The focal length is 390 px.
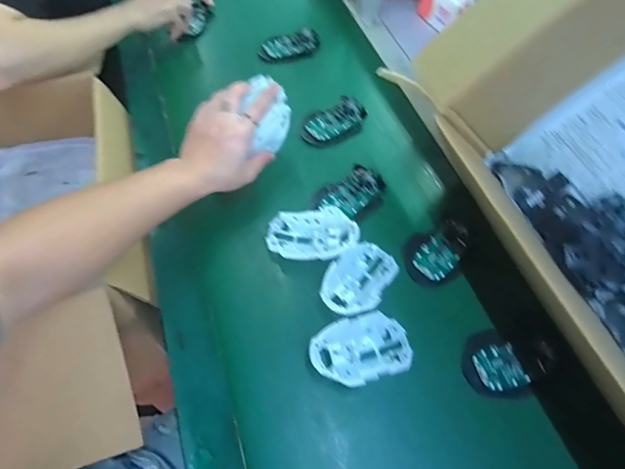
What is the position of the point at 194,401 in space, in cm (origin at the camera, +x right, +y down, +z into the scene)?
(-13.1, 18.5, 43.5)

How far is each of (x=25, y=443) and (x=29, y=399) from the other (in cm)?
4.2

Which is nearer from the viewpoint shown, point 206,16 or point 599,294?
point 599,294

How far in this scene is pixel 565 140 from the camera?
1.723 feet

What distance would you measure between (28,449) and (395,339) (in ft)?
1.28

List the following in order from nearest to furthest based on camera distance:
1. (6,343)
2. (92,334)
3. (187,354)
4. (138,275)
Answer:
(6,343)
(92,334)
(187,354)
(138,275)

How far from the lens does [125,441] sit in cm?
42.0

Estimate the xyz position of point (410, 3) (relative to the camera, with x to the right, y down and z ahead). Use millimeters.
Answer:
(211, -495, 840)

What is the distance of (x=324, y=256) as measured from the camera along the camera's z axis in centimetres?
48.5

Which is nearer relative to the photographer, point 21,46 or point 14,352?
point 14,352

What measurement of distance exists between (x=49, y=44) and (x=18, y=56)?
0.04 meters

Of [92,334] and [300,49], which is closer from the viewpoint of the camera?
[92,334]

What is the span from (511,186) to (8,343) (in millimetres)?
624

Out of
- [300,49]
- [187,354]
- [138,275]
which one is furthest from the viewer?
[300,49]

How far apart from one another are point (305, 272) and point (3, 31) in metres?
0.47

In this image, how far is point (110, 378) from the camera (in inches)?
16.62

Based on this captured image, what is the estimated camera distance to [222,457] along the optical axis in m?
0.41

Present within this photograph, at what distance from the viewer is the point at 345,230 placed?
19.75 inches

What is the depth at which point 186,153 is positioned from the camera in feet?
1.57

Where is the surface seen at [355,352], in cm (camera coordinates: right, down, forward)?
(4.9, 13.4, 44.6)

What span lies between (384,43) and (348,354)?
0.61 metres

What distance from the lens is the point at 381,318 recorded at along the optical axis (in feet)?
1.49

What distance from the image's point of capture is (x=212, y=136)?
47.8 cm
